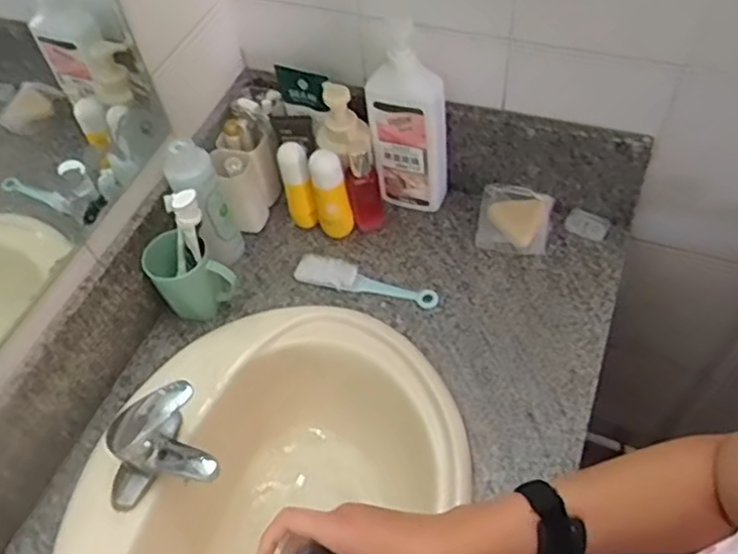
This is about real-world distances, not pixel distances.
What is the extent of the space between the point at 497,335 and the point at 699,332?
1.488ft

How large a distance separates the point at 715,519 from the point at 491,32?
58.2cm

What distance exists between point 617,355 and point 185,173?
835mm

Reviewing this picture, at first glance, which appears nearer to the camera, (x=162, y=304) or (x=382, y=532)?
(x=382, y=532)

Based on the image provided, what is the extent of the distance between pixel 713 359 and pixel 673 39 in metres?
0.632

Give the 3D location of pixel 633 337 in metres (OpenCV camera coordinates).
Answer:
(0.465, 0.107, 1.163)

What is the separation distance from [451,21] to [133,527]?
69.7cm

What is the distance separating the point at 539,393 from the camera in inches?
31.69

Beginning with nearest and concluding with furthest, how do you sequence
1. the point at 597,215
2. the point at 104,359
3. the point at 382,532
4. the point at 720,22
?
the point at 382,532 → the point at 720,22 → the point at 104,359 → the point at 597,215

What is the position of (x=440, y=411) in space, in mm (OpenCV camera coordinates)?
(87, 163, 799)

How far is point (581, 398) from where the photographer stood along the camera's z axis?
792 millimetres

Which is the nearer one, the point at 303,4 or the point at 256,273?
the point at 303,4

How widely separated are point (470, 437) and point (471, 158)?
0.394 meters

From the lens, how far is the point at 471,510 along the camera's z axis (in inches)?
19.64

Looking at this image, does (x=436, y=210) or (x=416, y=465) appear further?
(x=436, y=210)

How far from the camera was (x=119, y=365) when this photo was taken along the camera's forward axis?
2.796ft

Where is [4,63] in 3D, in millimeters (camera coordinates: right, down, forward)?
(-633, -372, 1150)

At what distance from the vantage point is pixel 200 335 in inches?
35.48

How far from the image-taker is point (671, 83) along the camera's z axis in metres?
0.774

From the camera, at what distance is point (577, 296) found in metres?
0.880

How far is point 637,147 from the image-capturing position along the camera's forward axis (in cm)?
83.9

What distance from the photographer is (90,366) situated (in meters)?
0.808

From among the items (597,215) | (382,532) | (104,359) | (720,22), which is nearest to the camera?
(382,532)
